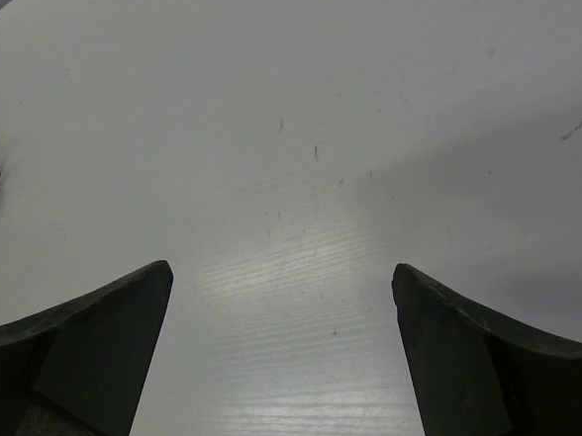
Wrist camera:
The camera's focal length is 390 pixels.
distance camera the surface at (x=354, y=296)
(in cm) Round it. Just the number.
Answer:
25
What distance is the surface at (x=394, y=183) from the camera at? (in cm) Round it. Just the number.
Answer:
25
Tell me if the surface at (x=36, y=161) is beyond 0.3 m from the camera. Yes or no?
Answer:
Yes.
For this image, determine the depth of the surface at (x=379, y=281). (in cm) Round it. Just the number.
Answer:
24
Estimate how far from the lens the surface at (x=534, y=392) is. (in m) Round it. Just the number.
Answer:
0.06
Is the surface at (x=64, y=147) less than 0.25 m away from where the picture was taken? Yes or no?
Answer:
No.
